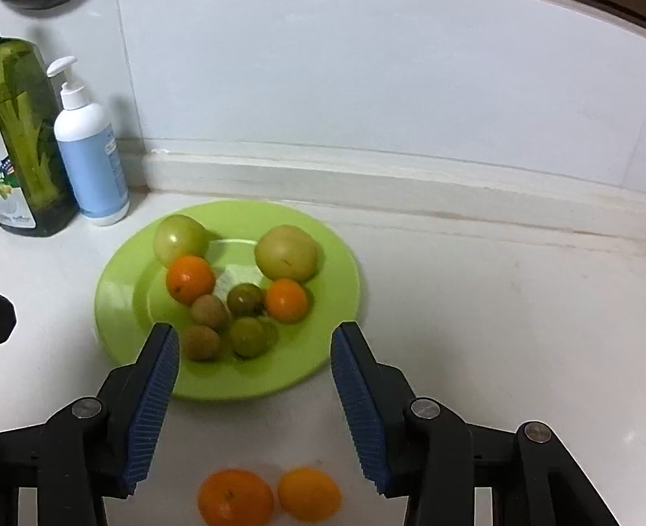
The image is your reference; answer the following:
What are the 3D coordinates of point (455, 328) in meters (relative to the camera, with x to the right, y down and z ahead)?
(0.113, 0.057, 0.324)

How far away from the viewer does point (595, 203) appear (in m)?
0.400

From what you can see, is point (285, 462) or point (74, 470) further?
point (285, 462)

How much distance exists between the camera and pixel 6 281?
12.62 inches

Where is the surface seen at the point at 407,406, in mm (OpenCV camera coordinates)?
(20, 32, 85)

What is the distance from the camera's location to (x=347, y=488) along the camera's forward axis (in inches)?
8.93

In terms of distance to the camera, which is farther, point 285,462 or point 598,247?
point 598,247

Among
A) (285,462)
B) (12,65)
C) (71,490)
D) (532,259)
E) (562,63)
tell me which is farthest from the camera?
(532,259)

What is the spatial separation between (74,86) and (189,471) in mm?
349

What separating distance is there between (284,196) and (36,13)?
1.214 ft

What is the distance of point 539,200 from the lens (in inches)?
16.00

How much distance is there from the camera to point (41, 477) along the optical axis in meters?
0.052

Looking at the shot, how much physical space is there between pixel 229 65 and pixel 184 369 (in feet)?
0.938

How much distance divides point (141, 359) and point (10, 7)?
0.487m

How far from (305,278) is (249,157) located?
0.172 metres

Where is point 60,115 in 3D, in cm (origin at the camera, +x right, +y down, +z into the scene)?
(-25.4, -14.2, 31.1)

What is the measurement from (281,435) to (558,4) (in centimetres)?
43.7

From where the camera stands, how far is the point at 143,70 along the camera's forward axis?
35.8 centimetres

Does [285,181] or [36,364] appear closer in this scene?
[36,364]

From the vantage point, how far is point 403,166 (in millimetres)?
412

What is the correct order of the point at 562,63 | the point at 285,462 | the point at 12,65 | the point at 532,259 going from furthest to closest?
the point at 532,259 → the point at 562,63 → the point at 12,65 → the point at 285,462

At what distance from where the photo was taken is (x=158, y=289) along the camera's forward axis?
329 mm

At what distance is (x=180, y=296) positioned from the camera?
0.979ft
